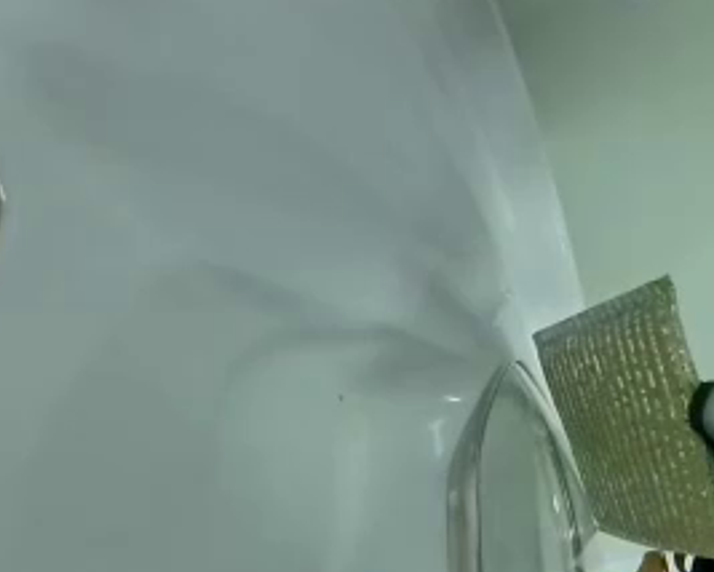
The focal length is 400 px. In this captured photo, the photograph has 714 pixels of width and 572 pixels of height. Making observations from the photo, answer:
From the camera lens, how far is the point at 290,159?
0.21m

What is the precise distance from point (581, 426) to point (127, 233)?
23.4cm

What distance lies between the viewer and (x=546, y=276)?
0.33m

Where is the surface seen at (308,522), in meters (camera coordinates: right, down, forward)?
(-0.034, 0.132, 0.210)

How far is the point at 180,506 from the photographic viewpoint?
0.549 ft

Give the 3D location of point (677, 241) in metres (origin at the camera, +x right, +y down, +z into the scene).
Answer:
(0.394, -0.087, 0.433)

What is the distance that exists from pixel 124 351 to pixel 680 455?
0.798 feet

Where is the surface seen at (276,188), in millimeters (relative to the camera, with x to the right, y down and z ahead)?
(-39, -48, 214)

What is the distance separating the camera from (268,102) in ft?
0.63

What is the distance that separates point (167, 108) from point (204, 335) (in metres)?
0.10

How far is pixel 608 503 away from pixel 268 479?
0.18 metres

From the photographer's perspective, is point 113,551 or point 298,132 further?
point 298,132

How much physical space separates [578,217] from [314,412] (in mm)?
393

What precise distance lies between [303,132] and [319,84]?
2.3cm

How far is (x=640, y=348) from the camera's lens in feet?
0.46

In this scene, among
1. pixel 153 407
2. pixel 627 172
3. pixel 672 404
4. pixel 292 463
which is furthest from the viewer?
pixel 627 172

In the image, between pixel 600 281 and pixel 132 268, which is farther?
pixel 600 281

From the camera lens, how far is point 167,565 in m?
0.15

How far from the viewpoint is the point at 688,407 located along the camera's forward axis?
0.389 ft

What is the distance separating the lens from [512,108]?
26.2cm

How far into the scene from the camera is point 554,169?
1.412ft

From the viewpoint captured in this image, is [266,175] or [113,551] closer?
[113,551]

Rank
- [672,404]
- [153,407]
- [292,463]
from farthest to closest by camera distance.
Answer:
[292,463], [153,407], [672,404]
